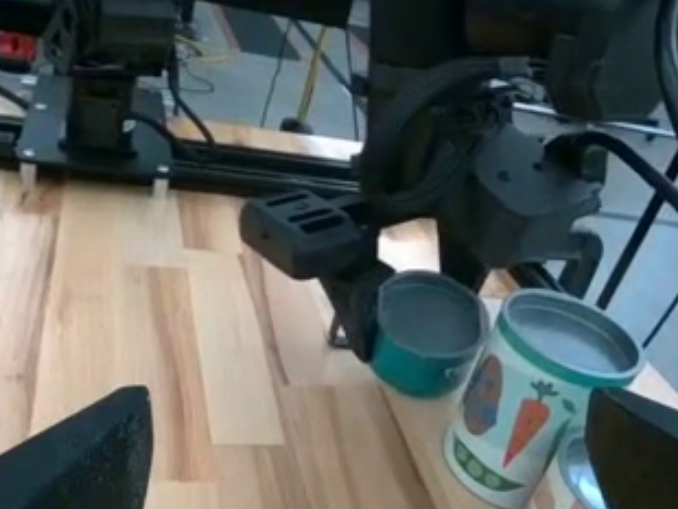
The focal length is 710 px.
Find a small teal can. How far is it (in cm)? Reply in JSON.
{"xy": [434, 320], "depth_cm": 39.5}
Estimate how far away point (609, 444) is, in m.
0.101
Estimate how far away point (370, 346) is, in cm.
37.8
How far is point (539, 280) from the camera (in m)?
0.611
